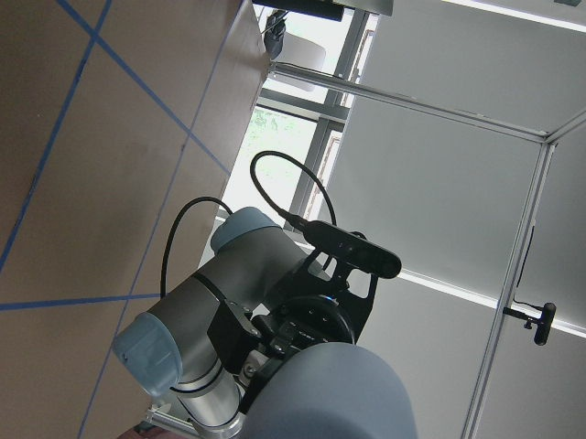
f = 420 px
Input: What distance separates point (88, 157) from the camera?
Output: around 0.66m
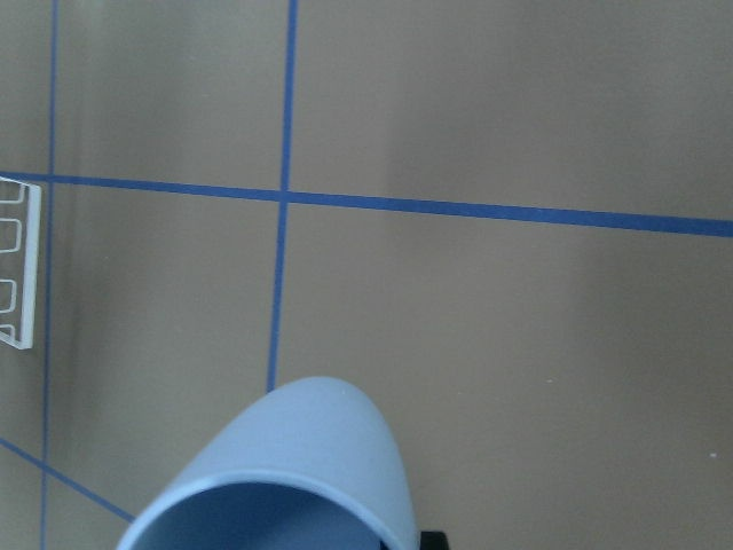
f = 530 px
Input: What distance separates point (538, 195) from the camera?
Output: around 0.38m
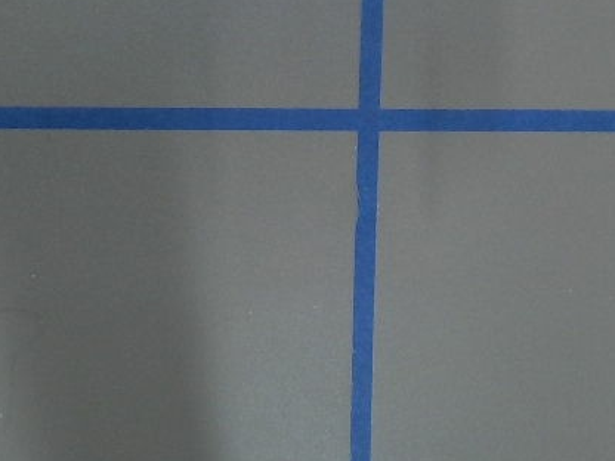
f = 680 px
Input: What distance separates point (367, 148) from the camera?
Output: around 0.32m
